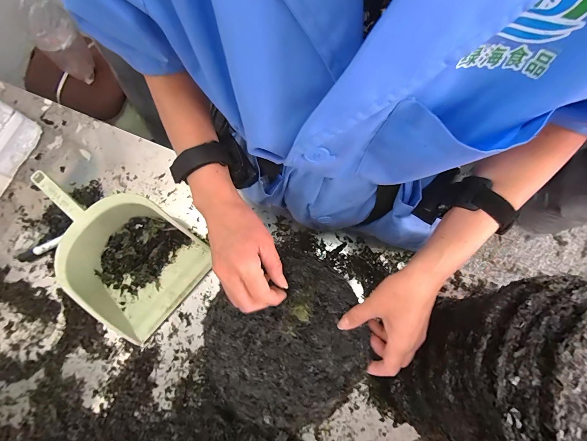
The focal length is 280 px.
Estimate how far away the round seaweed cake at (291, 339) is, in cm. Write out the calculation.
Endpoints: (288, 249), (289, 433)
Physical size ~ 22.4 cm
Apparent size = sqrt((289 - 288)**2 + (433 - 249)**2) = 184 px
Depth = focal length * physical size / apparent size = 280 * 22.4 / 184 = 34.1 cm
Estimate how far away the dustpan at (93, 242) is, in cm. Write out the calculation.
Endpoints: (30, 176), (184, 300)
Physical size ~ 37.3 cm
Apparent size = sqrt((184 - 30)**2 + (300 - 176)**2) = 198 px
Depth = focal length * physical size / apparent size = 280 * 37.3 / 198 = 52.7 cm
